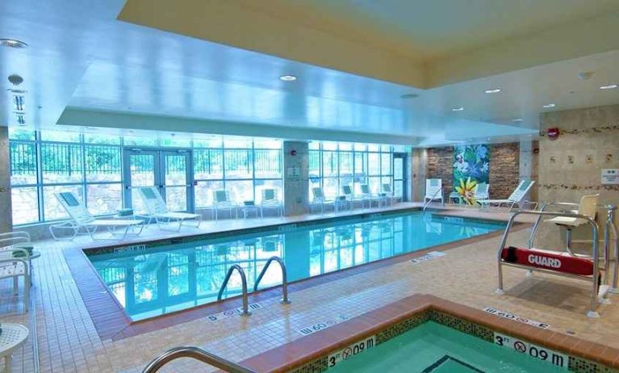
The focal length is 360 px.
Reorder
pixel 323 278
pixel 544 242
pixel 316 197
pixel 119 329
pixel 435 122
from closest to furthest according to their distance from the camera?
pixel 119 329 → pixel 323 278 → pixel 544 242 → pixel 435 122 → pixel 316 197

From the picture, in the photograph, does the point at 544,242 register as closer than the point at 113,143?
Yes

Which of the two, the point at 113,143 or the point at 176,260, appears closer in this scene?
the point at 176,260

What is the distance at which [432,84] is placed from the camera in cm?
413

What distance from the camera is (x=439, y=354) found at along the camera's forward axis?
9.95 ft

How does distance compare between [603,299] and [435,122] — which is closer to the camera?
[603,299]

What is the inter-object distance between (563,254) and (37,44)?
4.66 m

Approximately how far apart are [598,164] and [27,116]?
853 cm

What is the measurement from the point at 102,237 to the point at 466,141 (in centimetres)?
1140

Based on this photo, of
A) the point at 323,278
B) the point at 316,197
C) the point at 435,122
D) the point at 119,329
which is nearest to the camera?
the point at 119,329

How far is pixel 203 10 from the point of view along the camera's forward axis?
2.56 meters

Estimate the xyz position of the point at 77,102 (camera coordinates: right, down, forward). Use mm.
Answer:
(-3720, -1337, 5797)

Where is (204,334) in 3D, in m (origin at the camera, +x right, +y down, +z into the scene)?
(-0.85, 1.20, 2.93)

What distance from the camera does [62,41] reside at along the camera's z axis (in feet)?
8.19

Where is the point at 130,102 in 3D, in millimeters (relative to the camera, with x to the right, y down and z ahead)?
(-2821, -1328, 5703)

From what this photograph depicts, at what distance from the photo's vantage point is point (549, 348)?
2699 millimetres

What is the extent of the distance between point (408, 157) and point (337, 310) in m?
12.9

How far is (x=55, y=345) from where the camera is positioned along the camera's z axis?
2805mm

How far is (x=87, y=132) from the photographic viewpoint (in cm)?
798

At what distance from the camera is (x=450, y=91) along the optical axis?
432 centimetres

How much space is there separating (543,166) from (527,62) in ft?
10.3

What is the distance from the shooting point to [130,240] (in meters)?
7.08

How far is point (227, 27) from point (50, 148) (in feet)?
24.6
